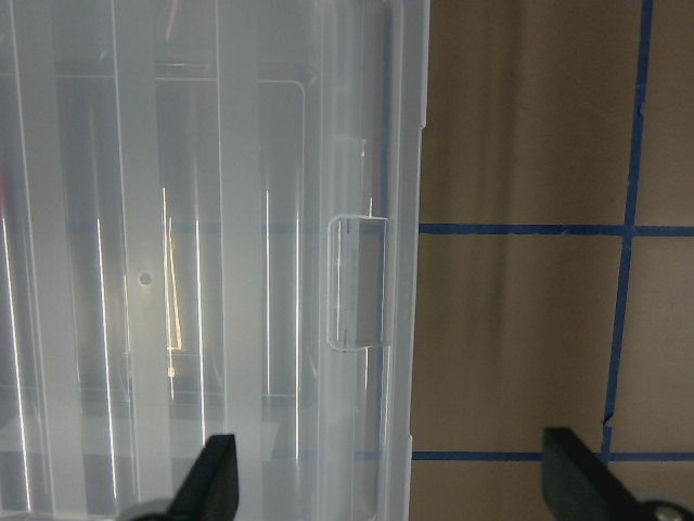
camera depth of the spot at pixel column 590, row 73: 46 cm
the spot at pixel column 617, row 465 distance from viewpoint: 53 cm
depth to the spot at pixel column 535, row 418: 52 cm
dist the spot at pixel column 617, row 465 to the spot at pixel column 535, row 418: 10 cm
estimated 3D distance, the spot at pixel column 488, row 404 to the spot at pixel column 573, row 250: 18 cm
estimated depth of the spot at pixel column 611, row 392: 51 cm
